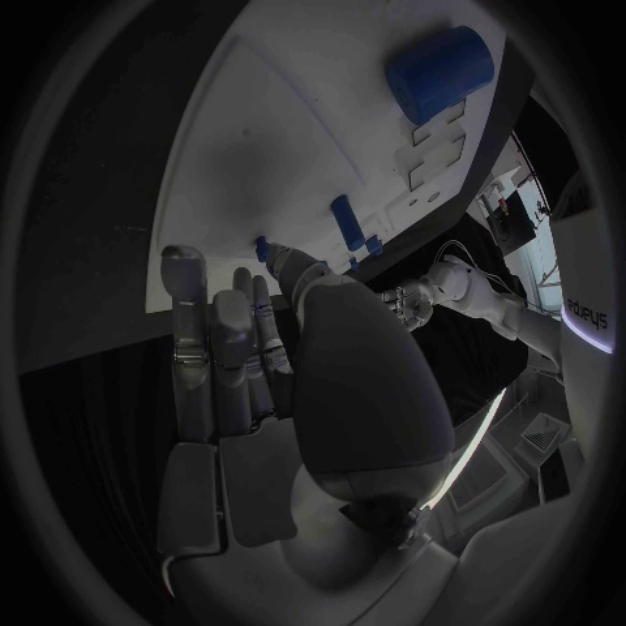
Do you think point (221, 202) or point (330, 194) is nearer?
point (221, 202)

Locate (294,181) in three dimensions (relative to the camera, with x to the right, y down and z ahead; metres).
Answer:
(-0.009, -0.065, 0.097)

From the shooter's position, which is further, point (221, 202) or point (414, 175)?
point (414, 175)

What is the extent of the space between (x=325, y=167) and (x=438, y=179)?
189 mm

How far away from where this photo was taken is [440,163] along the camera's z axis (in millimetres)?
120

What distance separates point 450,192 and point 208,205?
374mm

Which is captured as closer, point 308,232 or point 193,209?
point 193,209

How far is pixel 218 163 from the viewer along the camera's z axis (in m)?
0.063

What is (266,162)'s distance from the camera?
0.077 metres

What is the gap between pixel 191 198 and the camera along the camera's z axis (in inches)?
2.70

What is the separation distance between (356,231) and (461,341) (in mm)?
1246

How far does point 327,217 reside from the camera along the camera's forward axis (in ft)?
0.501

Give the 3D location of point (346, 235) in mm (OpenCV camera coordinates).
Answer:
(30, -48, 131)

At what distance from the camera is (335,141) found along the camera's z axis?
3.70 inches

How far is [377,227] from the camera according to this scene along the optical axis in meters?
0.247

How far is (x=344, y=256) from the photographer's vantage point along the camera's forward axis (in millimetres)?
308

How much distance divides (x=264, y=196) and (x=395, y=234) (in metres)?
0.314
